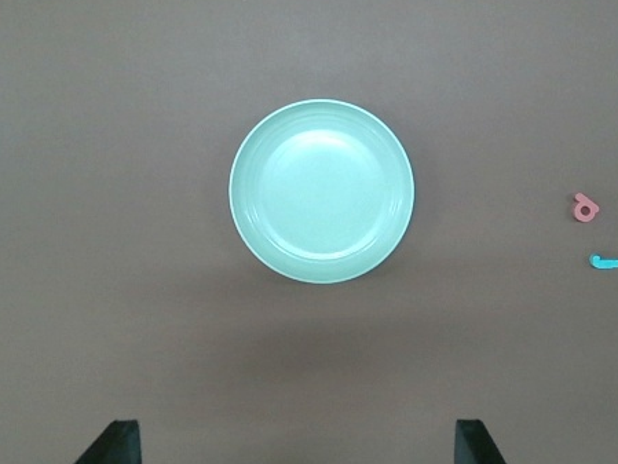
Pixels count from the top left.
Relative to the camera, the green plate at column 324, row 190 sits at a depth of 58.9 cm.
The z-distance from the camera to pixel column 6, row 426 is 65.7 cm.
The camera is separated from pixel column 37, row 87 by 59.0 cm.
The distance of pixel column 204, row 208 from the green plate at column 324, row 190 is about 13.6 cm.
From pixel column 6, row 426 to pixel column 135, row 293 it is 23.5 cm.
